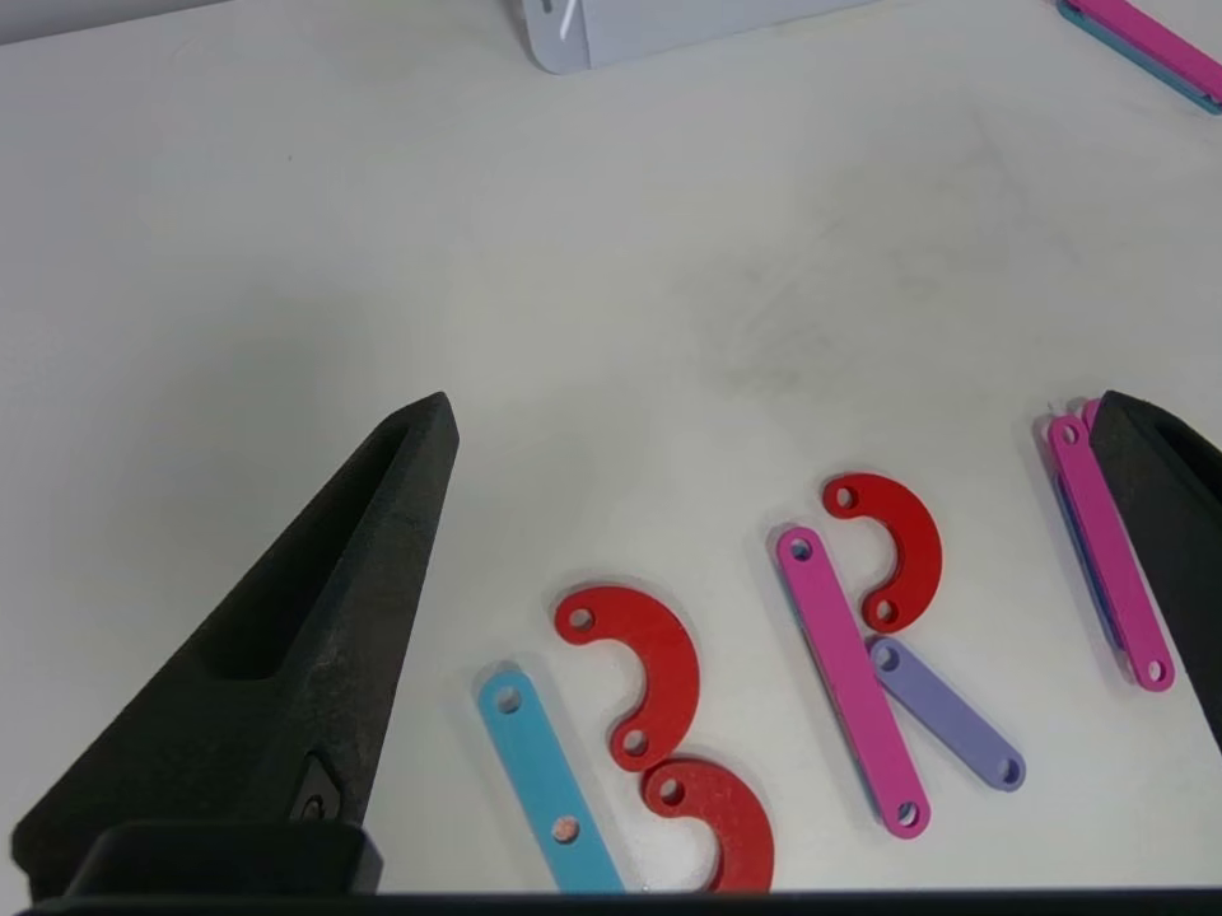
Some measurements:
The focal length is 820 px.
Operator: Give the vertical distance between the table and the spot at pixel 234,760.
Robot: About 24.9 cm.
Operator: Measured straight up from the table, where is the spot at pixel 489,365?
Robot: About 0.0 cm.
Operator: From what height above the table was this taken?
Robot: About 32.8 cm.
